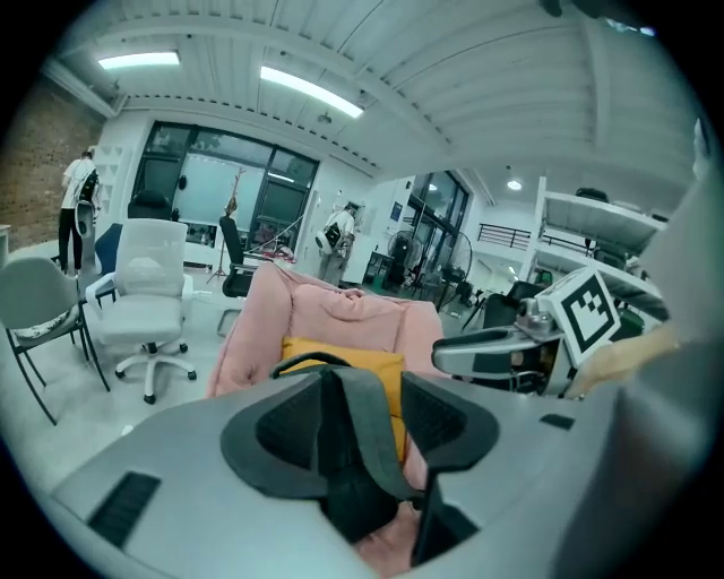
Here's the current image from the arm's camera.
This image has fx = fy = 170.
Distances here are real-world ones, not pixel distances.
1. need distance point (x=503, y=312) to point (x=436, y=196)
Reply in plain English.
Best guess: 5.65 m.
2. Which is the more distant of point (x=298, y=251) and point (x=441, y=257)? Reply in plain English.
Farther: point (x=441, y=257)
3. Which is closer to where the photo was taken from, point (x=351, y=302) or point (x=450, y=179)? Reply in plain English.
Closer: point (x=351, y=302)
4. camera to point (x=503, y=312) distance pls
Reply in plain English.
About 0.88 m from the camera.
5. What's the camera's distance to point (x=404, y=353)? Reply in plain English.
It's about 0.54 m away.
